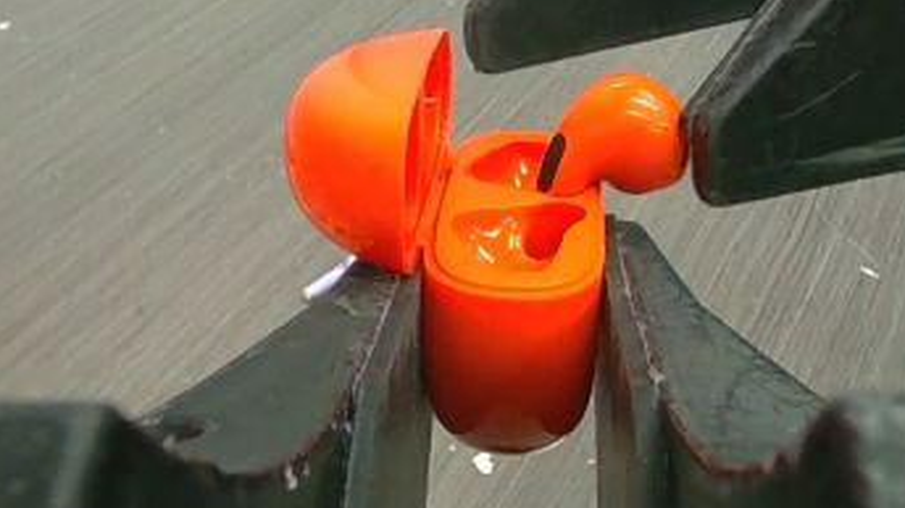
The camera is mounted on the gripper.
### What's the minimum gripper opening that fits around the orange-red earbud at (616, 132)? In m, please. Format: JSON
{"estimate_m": 0.016}

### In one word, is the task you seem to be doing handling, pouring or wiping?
Handling

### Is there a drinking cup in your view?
No, there is no drinking cup in view.

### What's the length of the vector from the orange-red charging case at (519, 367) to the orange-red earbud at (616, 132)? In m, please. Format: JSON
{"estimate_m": 0.032}

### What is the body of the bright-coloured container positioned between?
It is between two dark gripper fingers.

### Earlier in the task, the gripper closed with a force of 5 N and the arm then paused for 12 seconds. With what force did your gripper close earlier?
A force of 5 N

